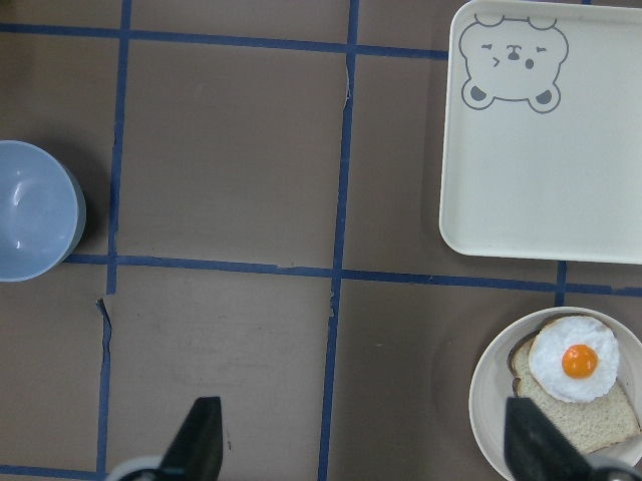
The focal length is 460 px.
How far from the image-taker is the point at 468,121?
49.3 cm

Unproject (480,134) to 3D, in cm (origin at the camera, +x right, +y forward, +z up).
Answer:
(16.6, 49.4, 11.2)

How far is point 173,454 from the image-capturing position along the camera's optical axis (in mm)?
113

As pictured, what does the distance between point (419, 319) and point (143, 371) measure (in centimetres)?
30.2

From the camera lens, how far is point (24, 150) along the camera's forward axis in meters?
0.45

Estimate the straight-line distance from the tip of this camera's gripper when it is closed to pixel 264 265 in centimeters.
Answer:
34.7

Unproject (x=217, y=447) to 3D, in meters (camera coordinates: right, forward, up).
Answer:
(-0.033, 0.141, -0.063)

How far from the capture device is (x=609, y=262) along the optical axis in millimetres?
492

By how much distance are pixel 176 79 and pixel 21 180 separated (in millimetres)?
192

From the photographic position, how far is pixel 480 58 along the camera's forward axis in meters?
0.49

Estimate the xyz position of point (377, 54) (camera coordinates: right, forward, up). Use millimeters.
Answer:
(55, 492, 197)

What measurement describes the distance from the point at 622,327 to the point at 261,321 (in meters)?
0.38

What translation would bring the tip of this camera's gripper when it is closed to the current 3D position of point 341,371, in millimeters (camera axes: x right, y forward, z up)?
(6, 340, -84)

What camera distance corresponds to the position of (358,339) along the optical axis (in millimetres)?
500

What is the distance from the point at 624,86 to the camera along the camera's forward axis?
493mm

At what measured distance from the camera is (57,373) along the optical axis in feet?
1.63

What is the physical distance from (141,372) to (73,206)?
0.19 metres

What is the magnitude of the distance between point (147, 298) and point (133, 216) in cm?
8.8

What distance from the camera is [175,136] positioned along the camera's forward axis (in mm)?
493

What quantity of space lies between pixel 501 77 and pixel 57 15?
47.5 centimetres

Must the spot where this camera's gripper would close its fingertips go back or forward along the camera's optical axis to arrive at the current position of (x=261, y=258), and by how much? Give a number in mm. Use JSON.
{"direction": "forward", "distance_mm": 336}

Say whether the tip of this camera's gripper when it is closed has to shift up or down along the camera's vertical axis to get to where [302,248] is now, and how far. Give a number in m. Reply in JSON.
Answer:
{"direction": "up", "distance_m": 0.050}
